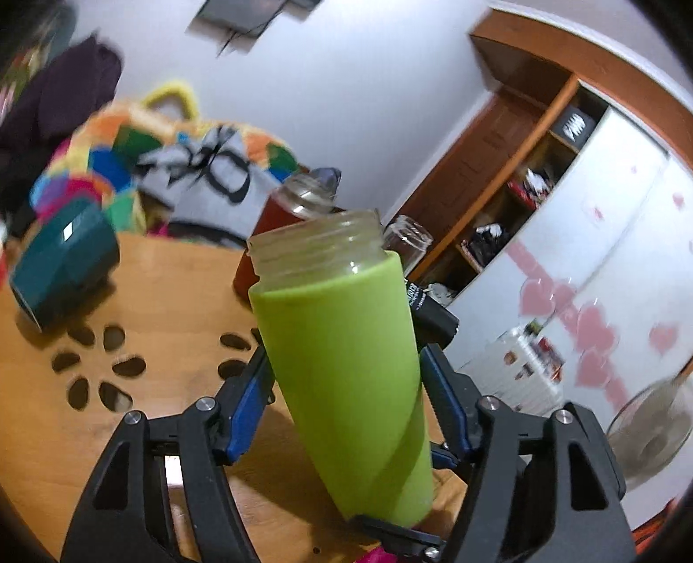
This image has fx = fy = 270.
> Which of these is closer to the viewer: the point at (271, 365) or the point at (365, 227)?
The point at (365, 227)
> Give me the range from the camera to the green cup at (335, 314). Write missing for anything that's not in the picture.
81 millimeters
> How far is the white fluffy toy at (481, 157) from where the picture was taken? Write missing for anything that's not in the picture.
missing
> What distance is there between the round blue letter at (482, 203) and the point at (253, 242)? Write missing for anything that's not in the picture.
missing
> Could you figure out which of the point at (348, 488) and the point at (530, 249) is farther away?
The point at (530, 249)
